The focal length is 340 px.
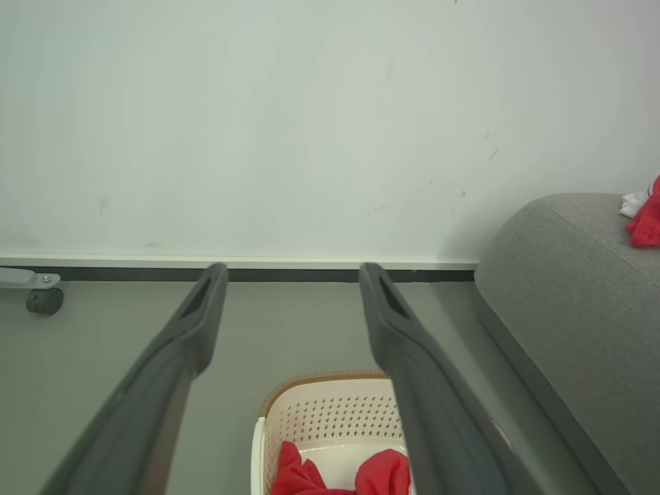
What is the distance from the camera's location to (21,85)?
0.472m

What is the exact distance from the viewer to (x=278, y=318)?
0.718m

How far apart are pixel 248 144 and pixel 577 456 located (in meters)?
0.760

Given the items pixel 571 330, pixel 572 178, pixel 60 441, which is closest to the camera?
pixel 60 441

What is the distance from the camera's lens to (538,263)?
2.000ft

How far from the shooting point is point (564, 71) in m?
0.668

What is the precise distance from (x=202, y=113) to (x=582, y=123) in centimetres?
76.5

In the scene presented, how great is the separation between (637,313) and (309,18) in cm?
63.7

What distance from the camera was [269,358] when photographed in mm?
631

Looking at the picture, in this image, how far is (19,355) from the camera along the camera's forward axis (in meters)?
0.512

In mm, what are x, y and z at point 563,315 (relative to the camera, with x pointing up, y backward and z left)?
(-109, -557, -372)

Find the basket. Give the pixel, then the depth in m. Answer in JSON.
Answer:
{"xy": [326, 419], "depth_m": 0.505}

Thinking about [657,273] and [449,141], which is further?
[449,141]

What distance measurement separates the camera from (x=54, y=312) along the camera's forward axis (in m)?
0.592

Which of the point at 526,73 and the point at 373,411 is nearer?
the point at 373,411

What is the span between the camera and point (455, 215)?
80.5 centimetres

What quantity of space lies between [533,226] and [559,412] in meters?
0.319

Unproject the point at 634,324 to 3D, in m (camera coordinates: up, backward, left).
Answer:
(-0.104, -0.469, -0.410)
